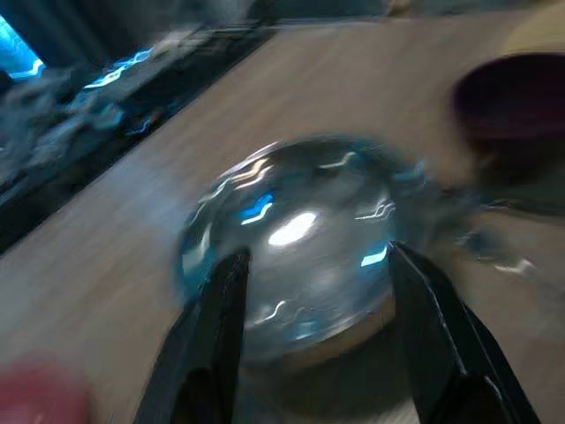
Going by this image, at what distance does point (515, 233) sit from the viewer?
23.5 centimetres

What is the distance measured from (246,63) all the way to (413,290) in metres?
0.739

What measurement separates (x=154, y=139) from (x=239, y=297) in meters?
0.582

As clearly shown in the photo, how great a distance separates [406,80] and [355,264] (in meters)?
0.293

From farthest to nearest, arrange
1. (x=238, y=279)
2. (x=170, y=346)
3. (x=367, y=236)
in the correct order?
(x=367, y=236), (x=238, y=279), (x=170, y=346)

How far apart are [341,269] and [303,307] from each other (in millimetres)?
34

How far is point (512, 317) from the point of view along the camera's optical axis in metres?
0.203

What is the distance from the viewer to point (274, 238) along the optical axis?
25.8 centimetres

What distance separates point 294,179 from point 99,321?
0.774 ft

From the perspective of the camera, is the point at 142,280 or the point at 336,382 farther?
the point at 142,280

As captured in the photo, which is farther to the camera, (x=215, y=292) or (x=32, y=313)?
(x=32, y=313)

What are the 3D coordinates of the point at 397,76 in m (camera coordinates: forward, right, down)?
(0.440, 0.137, -0.163)

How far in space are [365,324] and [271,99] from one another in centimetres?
42.4

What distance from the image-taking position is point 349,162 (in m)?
0.256

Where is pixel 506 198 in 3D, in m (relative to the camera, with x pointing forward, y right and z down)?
(0.256, 0.158, -0.008)

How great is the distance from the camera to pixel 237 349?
86 mm

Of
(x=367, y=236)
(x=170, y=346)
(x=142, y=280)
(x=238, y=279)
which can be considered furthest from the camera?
(x=142, y=280)

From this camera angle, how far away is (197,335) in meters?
0.071

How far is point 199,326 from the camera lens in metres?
0.074

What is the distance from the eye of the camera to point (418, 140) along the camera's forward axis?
338mm

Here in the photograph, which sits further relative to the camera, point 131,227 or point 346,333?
point 131,227

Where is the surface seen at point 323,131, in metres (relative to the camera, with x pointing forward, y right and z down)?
(0.416, 0.044, -0.090)

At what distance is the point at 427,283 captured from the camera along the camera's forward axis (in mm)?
82
